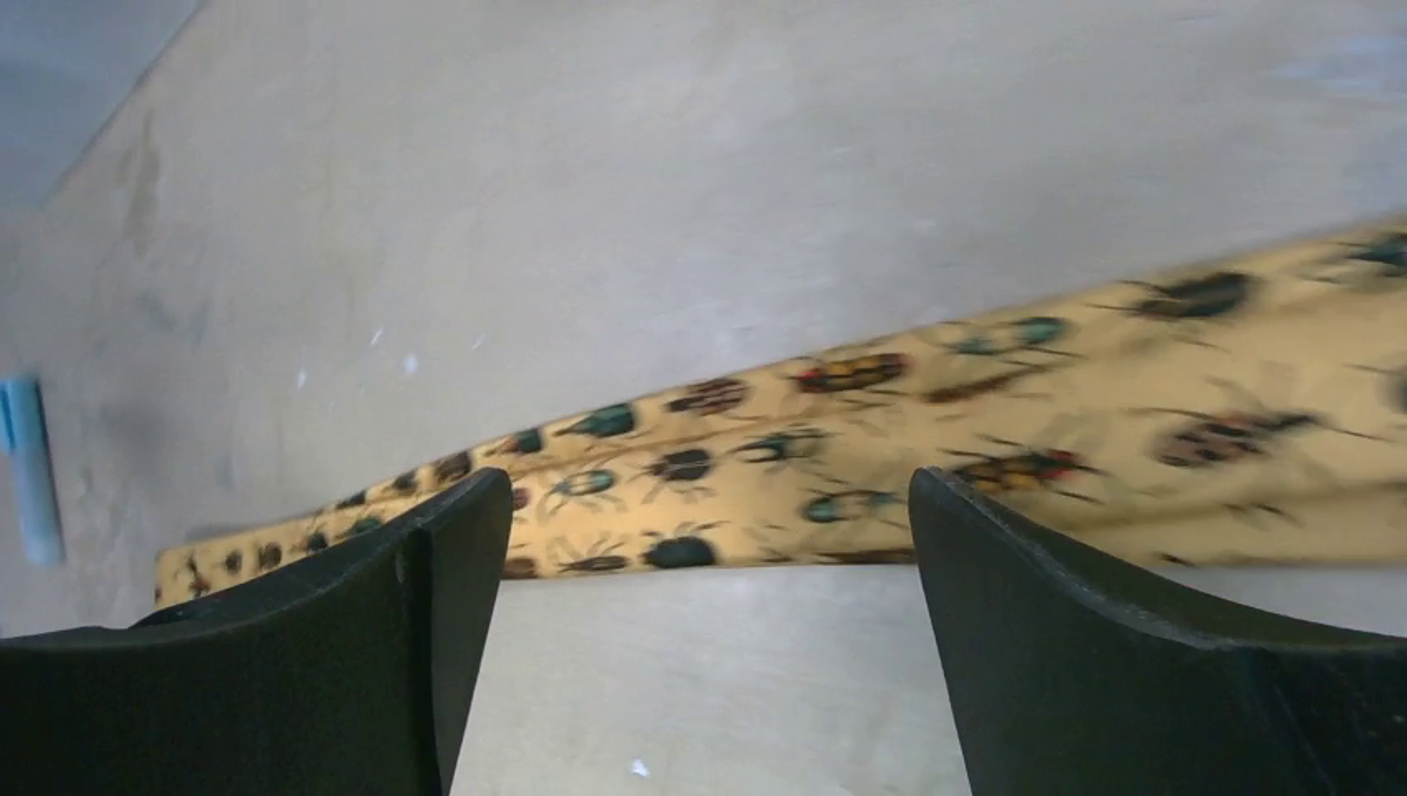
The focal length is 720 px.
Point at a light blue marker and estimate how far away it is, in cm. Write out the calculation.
Position in the image: (22, 413)
Endpoints: (13, 377), (43, 565)
Size in pixels = √((43 − 13)² + (565 − 377)²) = 190 px
Actual size ≈ 11.8 cm
Distance from the camera = focal length × actual size / size in pixels = 720 × 11.8 / 190 = 44.7 cm
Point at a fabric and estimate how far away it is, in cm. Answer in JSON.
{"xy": [1170, 410], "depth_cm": 14.4}
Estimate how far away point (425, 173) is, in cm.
25.3
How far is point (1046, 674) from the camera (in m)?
0.09
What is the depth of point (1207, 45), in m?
0.14
